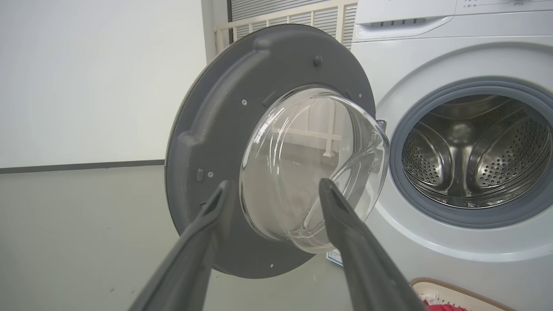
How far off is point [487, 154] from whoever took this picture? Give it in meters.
0.46 m.
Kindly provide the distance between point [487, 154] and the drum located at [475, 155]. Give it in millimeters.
22 mm.
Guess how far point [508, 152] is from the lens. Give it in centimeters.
43 cm.
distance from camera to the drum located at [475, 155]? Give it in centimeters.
48 cm.
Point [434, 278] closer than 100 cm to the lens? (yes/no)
Yes.
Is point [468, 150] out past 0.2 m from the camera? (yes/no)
Yes.
